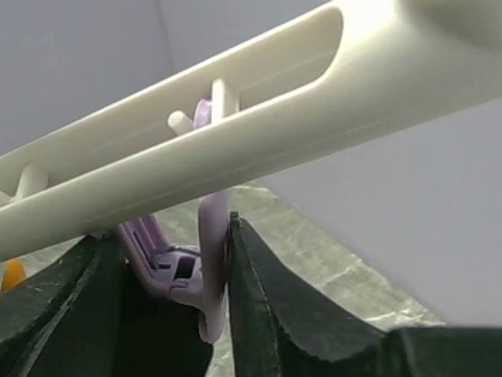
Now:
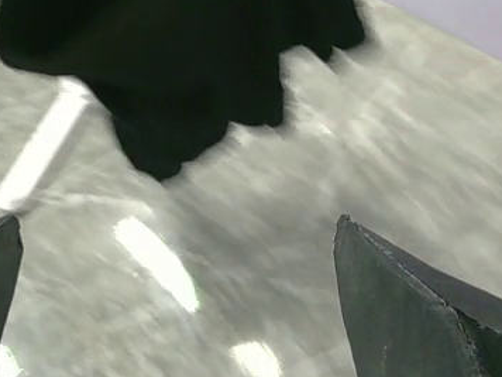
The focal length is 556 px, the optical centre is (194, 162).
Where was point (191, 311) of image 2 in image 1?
out of view
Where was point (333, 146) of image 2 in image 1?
out of view
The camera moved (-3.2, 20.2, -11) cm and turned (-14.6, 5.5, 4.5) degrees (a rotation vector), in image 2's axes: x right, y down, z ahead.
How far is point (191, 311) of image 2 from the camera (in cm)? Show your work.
Same point in image 1: out of view, so can't triangulate
Estimated depth ≈ 52.4 cm
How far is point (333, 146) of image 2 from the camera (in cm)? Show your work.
Same point in image 1: out of view, so can't triangulate
Estimated depth ≈ 59.4 cm
